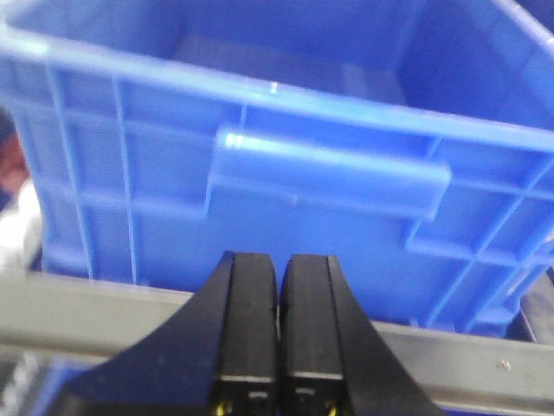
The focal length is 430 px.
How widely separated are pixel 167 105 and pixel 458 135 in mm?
132

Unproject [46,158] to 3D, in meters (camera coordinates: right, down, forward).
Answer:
(-0.121, -0.017, 0.237)

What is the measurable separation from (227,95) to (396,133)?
7.8 centimetres

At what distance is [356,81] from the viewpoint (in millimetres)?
562

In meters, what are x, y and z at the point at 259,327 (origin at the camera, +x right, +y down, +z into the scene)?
(-0.002, 0.028, 0.088)

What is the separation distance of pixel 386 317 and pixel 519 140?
161mm

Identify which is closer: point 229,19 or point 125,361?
point 125,361

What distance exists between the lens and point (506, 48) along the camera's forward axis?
0.325m

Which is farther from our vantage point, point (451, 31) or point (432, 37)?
point (432, 37)

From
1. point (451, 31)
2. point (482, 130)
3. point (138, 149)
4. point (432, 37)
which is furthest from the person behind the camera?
point (432, 37)

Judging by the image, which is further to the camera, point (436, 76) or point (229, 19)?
point (229, 19)

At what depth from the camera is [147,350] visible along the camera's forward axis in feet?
0.248

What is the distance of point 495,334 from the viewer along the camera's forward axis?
297 mm

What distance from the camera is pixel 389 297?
0.288m

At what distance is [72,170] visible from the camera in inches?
8.88

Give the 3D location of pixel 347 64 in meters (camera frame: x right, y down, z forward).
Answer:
(0.110, -0.171, 0.589)

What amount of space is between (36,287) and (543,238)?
31.7 centimetres

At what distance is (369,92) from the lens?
21.52 inches

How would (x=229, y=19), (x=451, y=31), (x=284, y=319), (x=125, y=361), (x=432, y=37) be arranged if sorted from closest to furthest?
1. (x=125, y=361)
2. (x=284, y=319)
3. (x=451, y=31)
4. (x=432, y=37)
5. (x=229, y=19)

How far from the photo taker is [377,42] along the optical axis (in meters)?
0.570

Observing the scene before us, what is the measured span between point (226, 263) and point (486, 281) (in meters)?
0.221

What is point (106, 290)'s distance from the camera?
0.972ft
